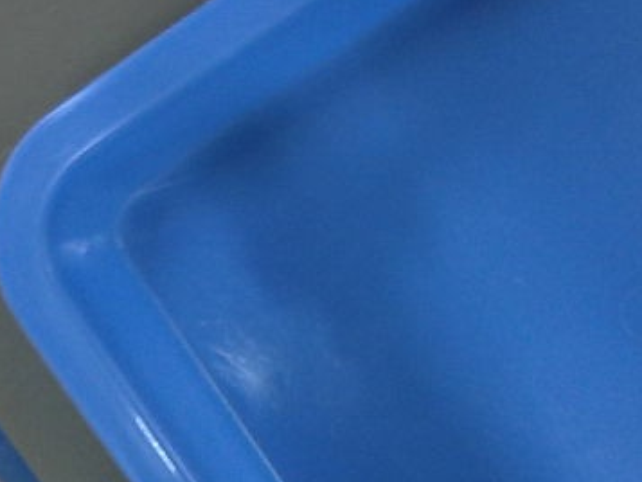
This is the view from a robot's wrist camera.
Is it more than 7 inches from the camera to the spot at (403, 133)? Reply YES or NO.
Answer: YES
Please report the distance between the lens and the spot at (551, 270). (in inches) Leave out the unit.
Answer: 9.3
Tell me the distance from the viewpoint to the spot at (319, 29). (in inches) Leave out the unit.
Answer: 8.4
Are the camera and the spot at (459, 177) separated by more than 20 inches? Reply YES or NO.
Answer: NO
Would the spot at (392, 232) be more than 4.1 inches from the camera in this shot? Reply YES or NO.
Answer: YES
